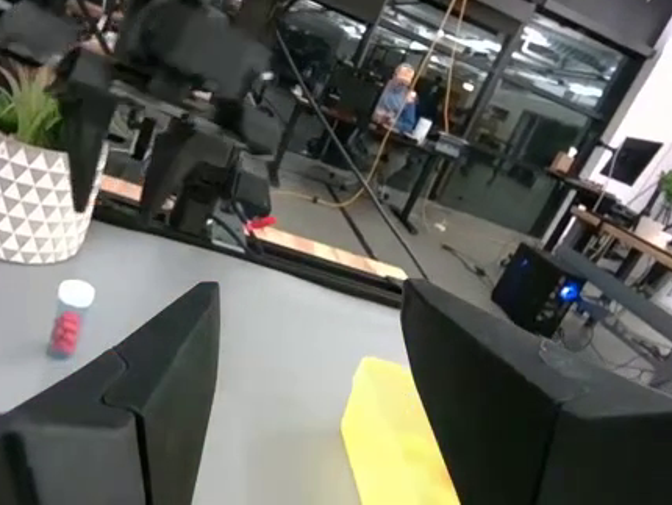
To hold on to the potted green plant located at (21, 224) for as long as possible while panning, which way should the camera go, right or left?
left
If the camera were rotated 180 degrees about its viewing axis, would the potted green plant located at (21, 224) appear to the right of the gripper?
yes
